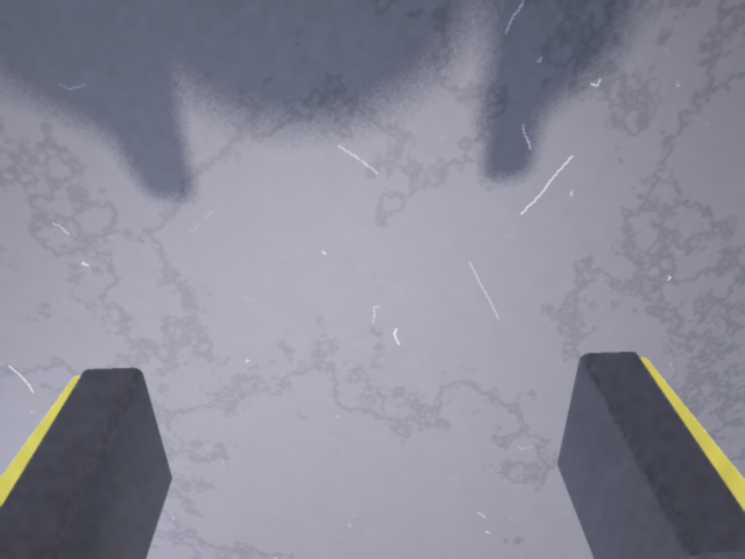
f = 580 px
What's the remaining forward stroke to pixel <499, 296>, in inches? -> 2.5 inches.
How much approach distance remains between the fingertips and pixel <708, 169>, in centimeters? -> 6.5 centimeters.
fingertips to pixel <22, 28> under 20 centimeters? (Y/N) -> Y.
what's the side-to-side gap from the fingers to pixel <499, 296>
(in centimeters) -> 3.8 centimeters to the right.
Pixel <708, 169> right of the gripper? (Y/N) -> Y.
